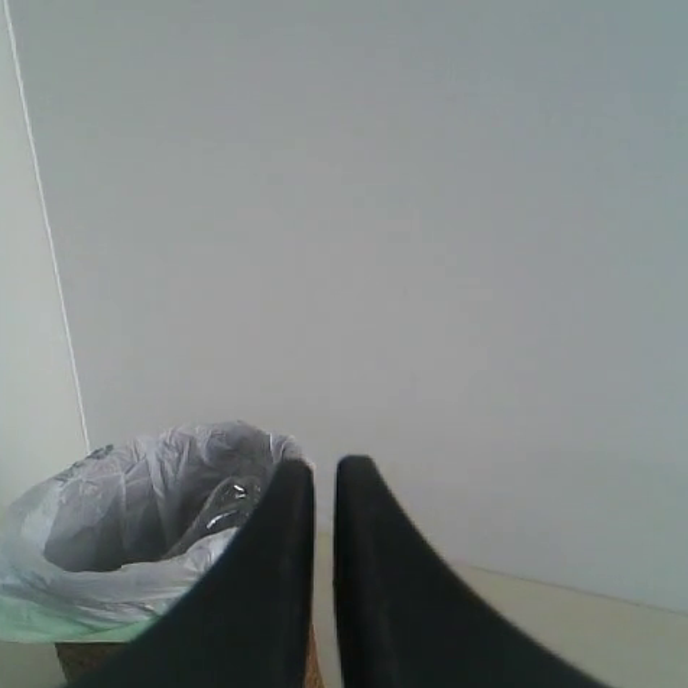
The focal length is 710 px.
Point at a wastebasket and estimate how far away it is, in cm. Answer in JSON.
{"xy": [86, 578], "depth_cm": 48.7}
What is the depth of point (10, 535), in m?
0.570
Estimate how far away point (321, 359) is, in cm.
92.1
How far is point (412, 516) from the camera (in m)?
0.908
